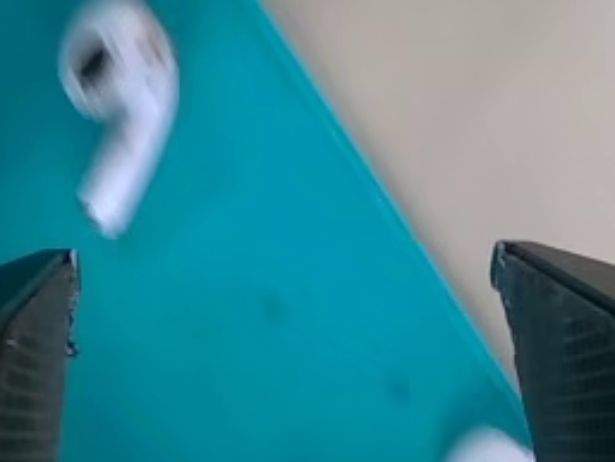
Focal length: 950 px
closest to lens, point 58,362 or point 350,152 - point 58,362
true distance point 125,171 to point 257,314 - 1.4 inches
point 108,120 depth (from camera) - 6.3 inches
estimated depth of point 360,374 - 6.9 inches
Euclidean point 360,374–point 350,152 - 1.6 inches
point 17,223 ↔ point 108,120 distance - 0.9 inches
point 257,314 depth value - 6.7 inches
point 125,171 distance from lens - 6.1 inches
